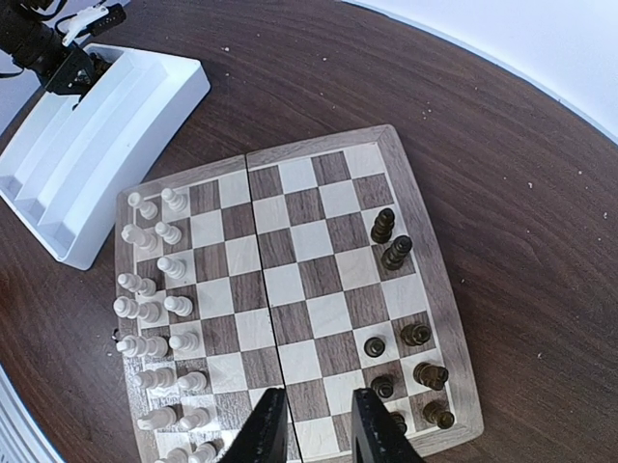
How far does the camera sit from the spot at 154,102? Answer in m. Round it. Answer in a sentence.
Relative to the camera, the spot at 154,102 sits at a depth of 0.36 m.
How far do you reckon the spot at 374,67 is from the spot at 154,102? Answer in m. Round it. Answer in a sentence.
The actual distance between the spot at 374,67 and the spot at 154,102 is close to 0.28 m.
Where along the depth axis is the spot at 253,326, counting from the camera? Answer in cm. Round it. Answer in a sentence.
The camera is separated from the spot at 253,326 by 24 cm.
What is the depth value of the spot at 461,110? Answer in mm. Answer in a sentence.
From the lens, the spot at 461,110 is about 329 mm away.
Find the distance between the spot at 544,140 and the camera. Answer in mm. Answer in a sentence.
Along the camera's viewing axis, the spot at 544,140 is 311 mm out.
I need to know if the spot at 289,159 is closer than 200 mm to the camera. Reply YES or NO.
NO
